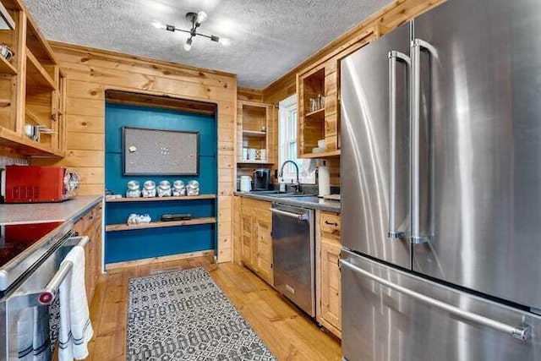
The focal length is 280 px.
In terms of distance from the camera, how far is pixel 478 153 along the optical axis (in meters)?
0.93

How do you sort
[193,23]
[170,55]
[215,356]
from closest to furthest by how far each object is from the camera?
[215,356] < [193,23] < [170,55]

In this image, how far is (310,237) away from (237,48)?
6.79 ft

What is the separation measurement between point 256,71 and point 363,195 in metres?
2.68

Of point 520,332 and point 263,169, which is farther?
point 263,169

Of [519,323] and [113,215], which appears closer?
[519,323]

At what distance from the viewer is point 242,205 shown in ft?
11.2

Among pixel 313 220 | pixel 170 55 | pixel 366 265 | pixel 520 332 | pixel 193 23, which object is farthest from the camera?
pixel 170 55

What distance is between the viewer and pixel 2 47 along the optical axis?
5.41 feet

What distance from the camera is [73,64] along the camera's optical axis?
2934 mm

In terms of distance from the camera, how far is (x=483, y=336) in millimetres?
921

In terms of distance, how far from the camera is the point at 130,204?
347 cm

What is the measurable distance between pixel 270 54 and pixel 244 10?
2.77 feet

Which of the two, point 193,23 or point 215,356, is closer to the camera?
point 215,356

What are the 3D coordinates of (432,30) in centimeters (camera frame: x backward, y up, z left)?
(-106, 56, -60)

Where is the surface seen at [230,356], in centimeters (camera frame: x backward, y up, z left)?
(-172, -106, 24)

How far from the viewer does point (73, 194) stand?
2826mm

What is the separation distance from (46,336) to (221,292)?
1869 mm

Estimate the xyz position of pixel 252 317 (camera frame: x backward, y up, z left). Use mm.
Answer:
(-2201, -1059, 141)

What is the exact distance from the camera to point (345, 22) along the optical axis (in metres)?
2.44

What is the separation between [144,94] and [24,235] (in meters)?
2.55

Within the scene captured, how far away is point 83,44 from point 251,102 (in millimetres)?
2011

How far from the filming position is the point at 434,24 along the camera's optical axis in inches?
41.5
